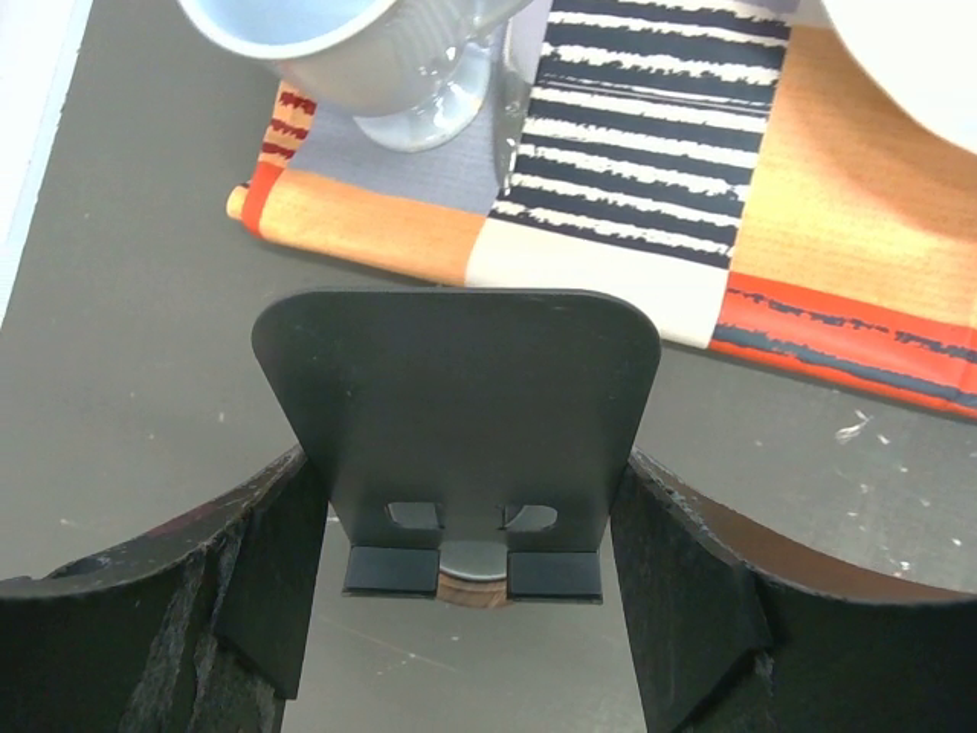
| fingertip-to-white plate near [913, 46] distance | 17.7 centimeters. |
